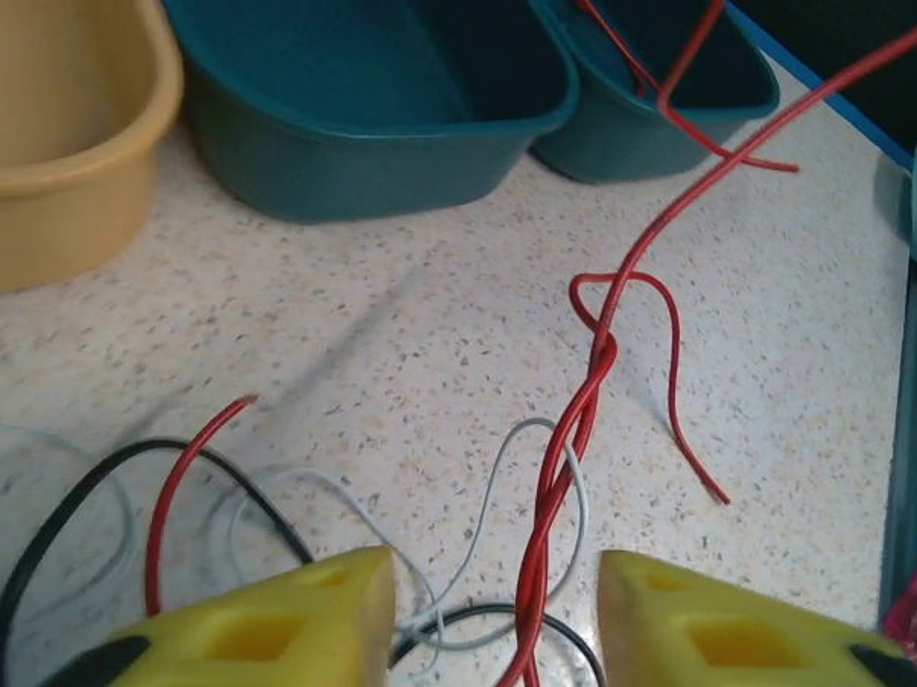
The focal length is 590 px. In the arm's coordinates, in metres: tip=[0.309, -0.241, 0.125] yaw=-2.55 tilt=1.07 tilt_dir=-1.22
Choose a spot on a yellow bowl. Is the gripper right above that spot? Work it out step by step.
Yellow bowl: pixel (88, 69)
Spot straight below the gripper: (347, 647)
Offset right in the picture ≈ -0.133 m
Offset up in the picture ≈ 0.200 m
Picture right, in the arm's axes = (cos(yaw), sin(yaw)) = (cos(-2.55), sin(-2.55)) = (-0.830, -0.558)
Picture up, in the arm's axes = (-sin(yaw), cos(yaw)) = (0.558, -0.830)
Move = offset right × picture right + offset up × picture up = -0.133 × (-0.830, -0.558) + 0.200 × (0.558, -0.830) = (0.222, -0.092) m
Goal = tip + move = (0.309, -0.241) + (0.222, -0.092) = (0.531, -0.333) m
Distance to move = √(0.222² + (-0.092)²) = 0.240 m
Lined up (within 0.02 m)? 0.240 ≥ 0.02, so no
